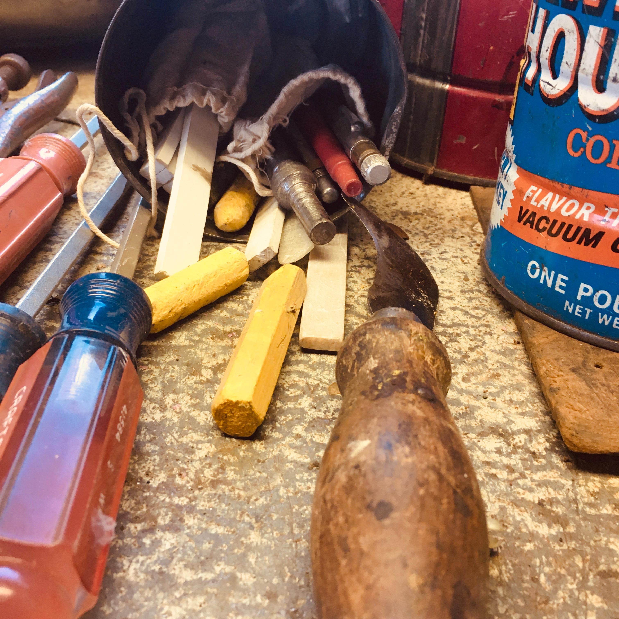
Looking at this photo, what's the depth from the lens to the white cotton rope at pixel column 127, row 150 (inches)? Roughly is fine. about 11 in
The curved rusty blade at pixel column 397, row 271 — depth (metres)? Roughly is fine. about 0.24 m
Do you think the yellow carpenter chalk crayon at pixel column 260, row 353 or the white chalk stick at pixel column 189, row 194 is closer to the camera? the yellow carpenter chalk crayon
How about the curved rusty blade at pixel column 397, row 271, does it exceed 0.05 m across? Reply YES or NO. NO
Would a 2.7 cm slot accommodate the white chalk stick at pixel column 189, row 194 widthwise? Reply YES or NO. YES
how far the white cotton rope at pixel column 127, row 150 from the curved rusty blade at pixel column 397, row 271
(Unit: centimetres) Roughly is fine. about 10 cm
